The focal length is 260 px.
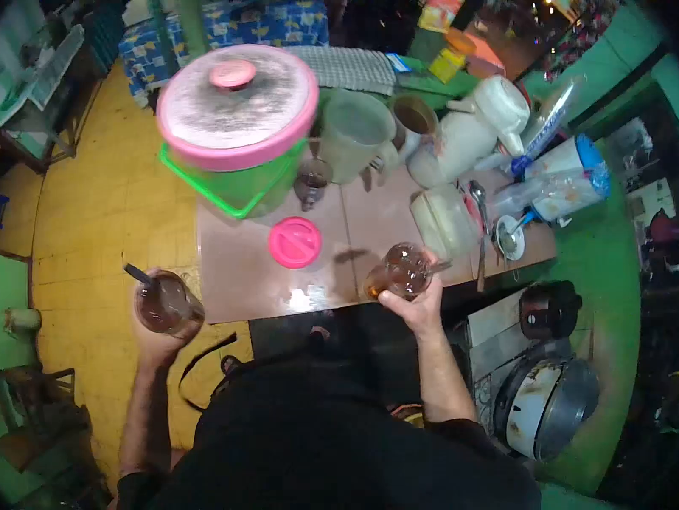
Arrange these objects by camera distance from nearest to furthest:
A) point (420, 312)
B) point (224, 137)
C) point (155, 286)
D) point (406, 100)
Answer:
point (155, 286), point (224, 137), point (420, 312), point (406, 100)

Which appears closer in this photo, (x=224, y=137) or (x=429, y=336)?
(x=224, y=137)

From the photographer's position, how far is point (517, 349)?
0.995 m

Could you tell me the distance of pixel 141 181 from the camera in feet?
4.337

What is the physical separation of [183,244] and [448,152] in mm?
1388

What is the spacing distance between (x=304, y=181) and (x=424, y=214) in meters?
0.337

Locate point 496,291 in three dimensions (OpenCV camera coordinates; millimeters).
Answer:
(1005, 229, 1457)

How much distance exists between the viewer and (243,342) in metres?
1.291

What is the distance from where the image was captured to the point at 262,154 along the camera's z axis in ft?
1.077

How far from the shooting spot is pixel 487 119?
45.9cm

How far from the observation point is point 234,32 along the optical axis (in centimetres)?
101.7

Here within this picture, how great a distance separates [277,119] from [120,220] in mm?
1612

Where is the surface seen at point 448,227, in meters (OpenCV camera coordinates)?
(0.307, -0.076, 0.694)

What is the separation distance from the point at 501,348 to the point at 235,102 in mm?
1290

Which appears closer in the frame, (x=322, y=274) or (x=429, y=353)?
(x=429, y=353)

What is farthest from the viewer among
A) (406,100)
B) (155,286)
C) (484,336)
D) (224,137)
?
(484,336)

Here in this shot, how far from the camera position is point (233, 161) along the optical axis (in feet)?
1.037

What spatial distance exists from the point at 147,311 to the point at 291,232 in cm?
39.6

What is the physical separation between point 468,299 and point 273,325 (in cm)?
124.0

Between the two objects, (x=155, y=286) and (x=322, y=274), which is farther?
(x=322, y=274)

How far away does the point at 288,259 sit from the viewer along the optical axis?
24.39 inches

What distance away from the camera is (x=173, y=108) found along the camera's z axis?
0.957ft

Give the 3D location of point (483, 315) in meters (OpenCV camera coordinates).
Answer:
(0.628, 0.259, 0.997)
